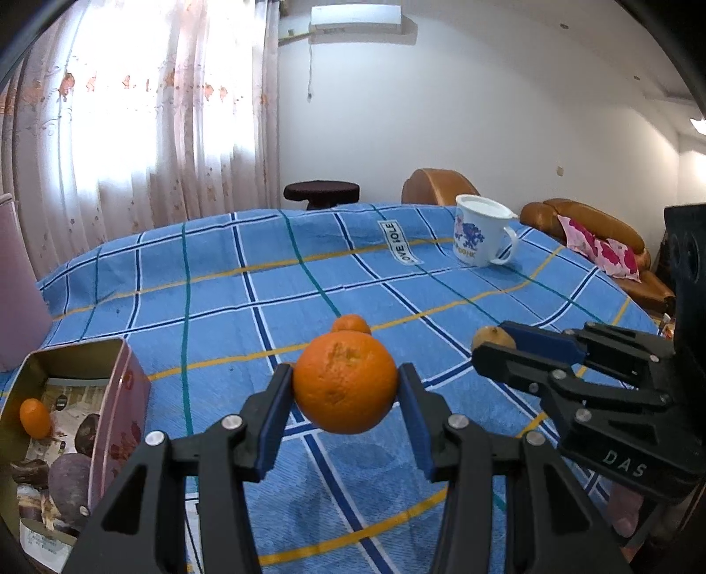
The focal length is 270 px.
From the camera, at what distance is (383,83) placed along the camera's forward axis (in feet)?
5.88

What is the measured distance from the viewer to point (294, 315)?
26.9 cm

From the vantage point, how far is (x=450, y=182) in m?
1.29

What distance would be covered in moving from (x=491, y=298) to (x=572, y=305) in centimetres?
14.1

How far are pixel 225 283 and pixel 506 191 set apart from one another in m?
2.71

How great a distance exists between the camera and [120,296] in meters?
0.27

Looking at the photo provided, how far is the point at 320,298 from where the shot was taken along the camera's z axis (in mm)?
295

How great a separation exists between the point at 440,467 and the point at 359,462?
0.10m

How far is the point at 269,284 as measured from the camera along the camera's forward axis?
316 millimetres

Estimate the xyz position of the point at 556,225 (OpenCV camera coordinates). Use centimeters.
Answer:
(189.3, -68.7, 180.2)

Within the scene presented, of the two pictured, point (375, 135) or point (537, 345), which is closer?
point (537, 345)

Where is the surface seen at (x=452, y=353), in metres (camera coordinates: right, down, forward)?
(0.095, 0.046, 0.225)

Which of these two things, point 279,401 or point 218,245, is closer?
point 279,401

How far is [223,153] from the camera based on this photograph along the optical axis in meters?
1.47

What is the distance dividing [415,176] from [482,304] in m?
1.55

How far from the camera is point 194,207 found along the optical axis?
1.27 meters

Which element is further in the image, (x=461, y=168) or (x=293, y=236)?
(x=461, y=168)

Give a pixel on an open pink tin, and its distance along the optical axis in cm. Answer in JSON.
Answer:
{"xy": [128, 398], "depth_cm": 13.5}
